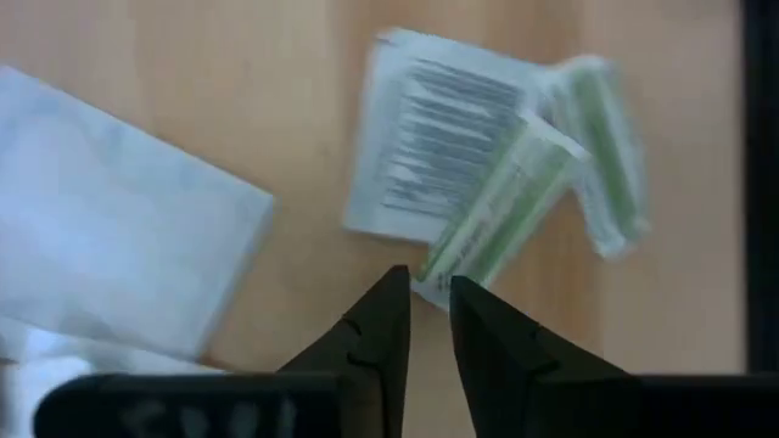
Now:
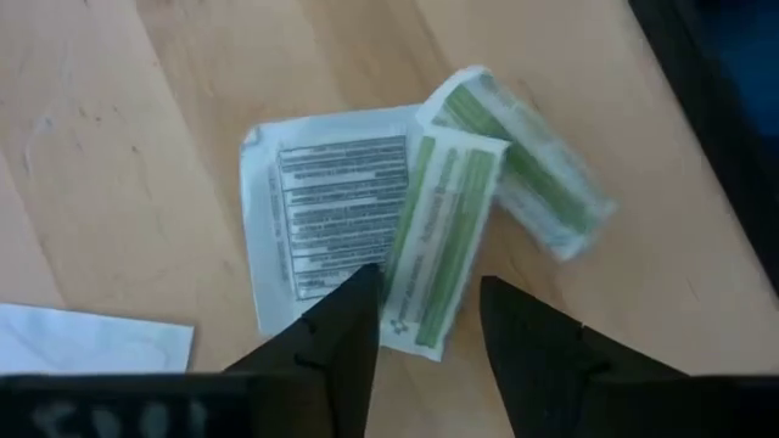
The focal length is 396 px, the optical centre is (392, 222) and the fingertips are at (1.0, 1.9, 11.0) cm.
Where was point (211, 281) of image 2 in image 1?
[306, 158]
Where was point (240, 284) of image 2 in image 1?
[333, 169]
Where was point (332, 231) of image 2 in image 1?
[438, 150]
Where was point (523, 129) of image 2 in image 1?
[621, 131]
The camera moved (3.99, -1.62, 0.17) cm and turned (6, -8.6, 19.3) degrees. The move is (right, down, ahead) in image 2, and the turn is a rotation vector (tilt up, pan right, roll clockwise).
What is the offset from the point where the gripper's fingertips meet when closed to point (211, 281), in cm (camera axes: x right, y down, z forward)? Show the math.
In image 1: (306, 158)
Lens distortion: small
Corrected for the turn = (306, 158) rotated by (-6, 8.6, -19.3) degrees = (357, 221)
Disparity in x = 357 - 211 = 146 px
Pixels from centre = 357 - 392 = -35 px
Depth = (focal length * move right - pixels from centre * move ahead) / disparity = (396 * 3.99 - (-35) * 0.17) / 146 = (1580.04 - (-5.95)) / 146 = 1585.99 / 146 = 10.9 cm
Right of the camera = (x - centre x) * depth / focal length = (211 - 392) * 10.9 / 396 = -5.0 cm
Down from the camera = (y - centre y) * depth / focal length = (281 - 222) * 10.9 / 396 = 1.6 cm
Offset = (right, down, depth) - fingertips = (-5.0, 1.6, 10.9) - (1.0, 1.9, 11.0) = (-6.0, -0.3, -0.1) cm
Would closing now pinch that exact spot? no
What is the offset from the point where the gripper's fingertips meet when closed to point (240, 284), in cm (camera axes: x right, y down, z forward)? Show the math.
In image 1: (333, 169)
Lens distortion: small
Corrected for the turn = (333, 169) rotated by (-6, 8.6, -19.3) degrees = (385, 223)
Disparity in x = 385 - 240 = 145 px
Pixels from centre = 385 - 392 = -7 px
Depth = (focal length * move right - pixels from centre * move ahead) / disparity = (396 * 3.99 - (-7) * 0.17) / 145 = (1580.04 - (-1.19)) / 145 = 1581.23 / 145 = 10.9 cm
Right of the camera = (x - centre x) * depth / focal length = (240 - 392) * 10.9 / 396 = -4.2 cm
Down from the camera = (y - centre y) * depth / focal length = (284 - 222) * 10.9 / 396 = 1.7 cm
Offset = (right, down, depth) - fingertips = (-4.2, 1.7, 10.9) - (1.0, 1.9, 11.0) = (-5.2, -0.2, -0.1) cm
Would closing now pinch that exact spot? no
